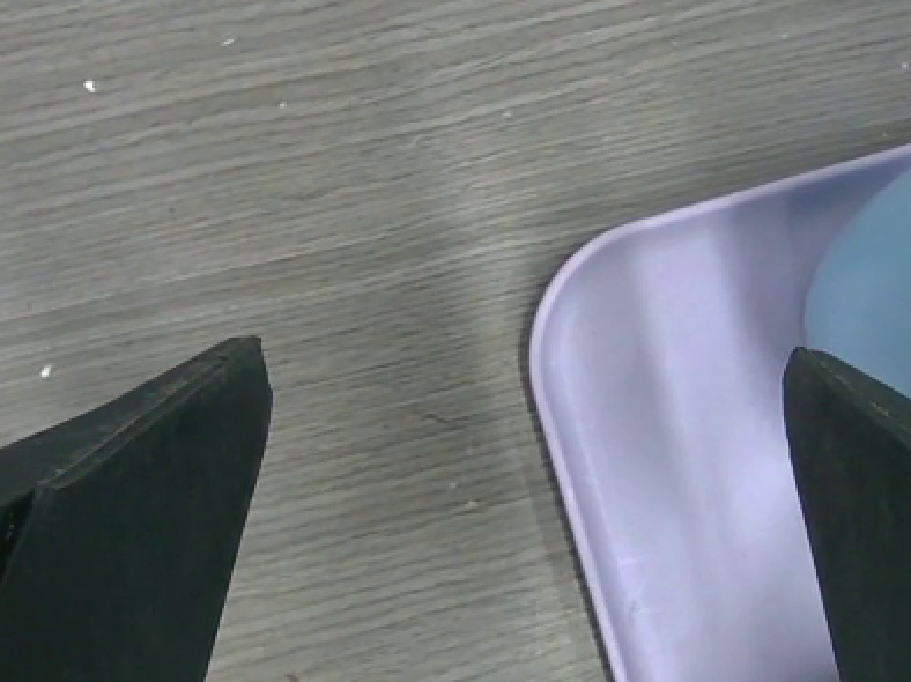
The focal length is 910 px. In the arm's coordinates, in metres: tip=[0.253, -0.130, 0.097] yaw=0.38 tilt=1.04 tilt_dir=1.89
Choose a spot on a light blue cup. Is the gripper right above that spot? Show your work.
Light blue cup: at (909, 290)
Where the gripper would land: (493, 375)
Gap right in the image ≈ 0.071 m
Gap up in the image ≈ 0.014 m
Image right, in the arm's axes = (cos(yaw), sin(yaw)) = (cos(0.38), sin(0.38)) = (0.929, 0.371)
Image up, in the arm's axes = (-sin(yaw), cos(yaw)) = (-0.371, 0.929)
Move = gap right * image right + gap up * image up = 0.071 * (0.929, 0.371) + 0.014 * (-0.371, 0.929) = (0.061, 0.039) m
Target = tip + move = (0.253, -0.130) + (0.061, 0.039) = (0.314, -0.091) m
Length of the move = sqrt(0.061^2 + 0.039^2) = 0.072 m
Lined up (within 0.02 m)? 0.072 >= 0.02, so no
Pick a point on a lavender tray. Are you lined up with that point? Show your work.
Lavender tray: at (667, 324)
Where the gripper would land: (493, 375)
Gap right in the image ≈ 0.045 m
Gap up in the image ≈ 0.013 m
Image right, in the arm's axes = (cos(yaw), sin(yaw)) = (cos(0.38), sin(0.38)) = (0.929, 0.371)
Image up, in the arm's axes = (-sin(yaw), cos(yaw)) = (-0.371, 0.929)
Move = gap right * image right + gap up * image up = 0.045 * (0.929, 0.371) + 0.013 * (-0.371, 0.929) = (0.037, 0.029) m
Target = tip + move = (0.253, -0.130) + (0.037, 0.029) = (0.290, -0.101) m
Length of the move = sqrt(0.037^2 + 0.029^2) = 0.047 m
Lined up (within 0.02 m)? 0.047 >= 0.02, so no
